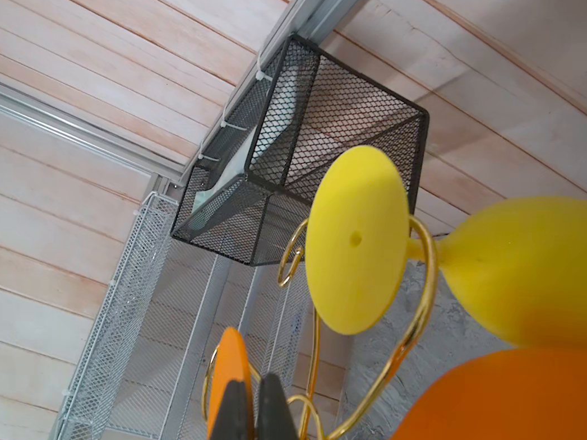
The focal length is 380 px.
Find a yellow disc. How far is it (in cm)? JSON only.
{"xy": [359, 217], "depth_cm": 16.5}
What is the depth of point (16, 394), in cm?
56.5
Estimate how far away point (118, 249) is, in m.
0.643
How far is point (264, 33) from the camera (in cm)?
35.3
